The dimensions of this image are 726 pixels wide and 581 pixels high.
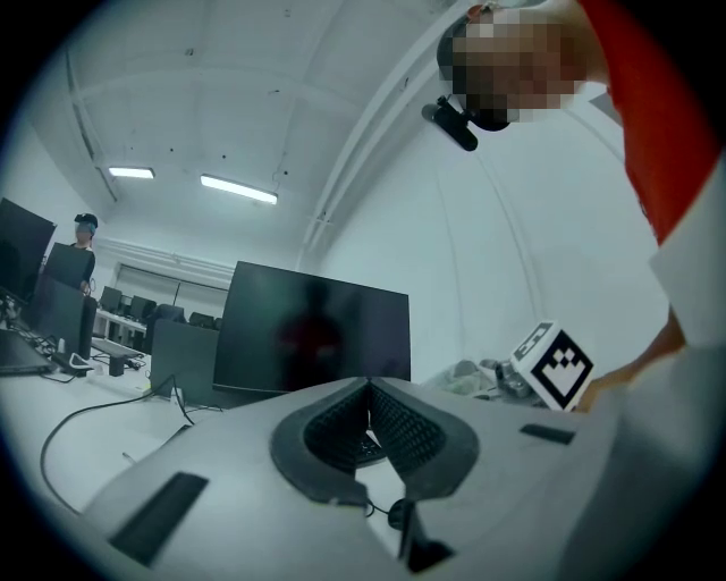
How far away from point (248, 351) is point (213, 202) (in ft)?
11.92

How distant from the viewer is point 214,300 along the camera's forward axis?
3214 mm

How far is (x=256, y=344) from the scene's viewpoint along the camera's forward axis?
1.337 ft

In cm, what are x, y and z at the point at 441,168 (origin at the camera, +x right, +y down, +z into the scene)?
(51.2, -79.8, 92.9)

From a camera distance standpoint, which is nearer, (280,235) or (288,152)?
(288,152)

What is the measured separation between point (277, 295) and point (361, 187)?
2.35 m

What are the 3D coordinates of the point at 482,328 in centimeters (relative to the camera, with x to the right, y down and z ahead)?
(46.6, 15.3, 58.4)

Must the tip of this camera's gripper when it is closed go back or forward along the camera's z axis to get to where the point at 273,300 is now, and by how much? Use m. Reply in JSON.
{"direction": "forward", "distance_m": 0.351}

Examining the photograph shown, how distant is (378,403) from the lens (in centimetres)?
9.0

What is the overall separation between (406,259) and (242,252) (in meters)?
3.48

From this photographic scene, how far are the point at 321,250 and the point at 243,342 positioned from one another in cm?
335.0

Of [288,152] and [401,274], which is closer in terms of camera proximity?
[401,274]

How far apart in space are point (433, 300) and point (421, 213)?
59.6 cm

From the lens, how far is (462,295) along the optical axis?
27.59 inches

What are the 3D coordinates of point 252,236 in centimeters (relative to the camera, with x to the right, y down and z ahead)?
(-232.6, -111.0, 312.2)

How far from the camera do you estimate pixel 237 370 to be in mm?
365

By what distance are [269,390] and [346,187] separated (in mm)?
2256

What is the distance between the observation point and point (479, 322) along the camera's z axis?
60.4 cm

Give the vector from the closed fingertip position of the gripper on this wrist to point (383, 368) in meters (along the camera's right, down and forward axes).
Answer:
(0.060, 0.214, 0.439)

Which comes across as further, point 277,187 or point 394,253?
point 277,187

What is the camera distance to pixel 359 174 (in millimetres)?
2179

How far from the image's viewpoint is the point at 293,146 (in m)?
1.95

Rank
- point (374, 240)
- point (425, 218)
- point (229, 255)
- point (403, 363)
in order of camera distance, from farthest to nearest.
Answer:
point (229, 255) → point (374, 240) → point (425, 218) → point (403, 363)

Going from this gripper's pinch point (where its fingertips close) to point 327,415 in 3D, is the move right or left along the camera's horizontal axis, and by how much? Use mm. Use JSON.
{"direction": "left", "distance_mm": 24}

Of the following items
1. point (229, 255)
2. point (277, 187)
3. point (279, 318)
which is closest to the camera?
point (279, 318)

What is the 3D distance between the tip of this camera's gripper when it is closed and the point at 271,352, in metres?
0.42

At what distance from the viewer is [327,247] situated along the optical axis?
3.31 metres
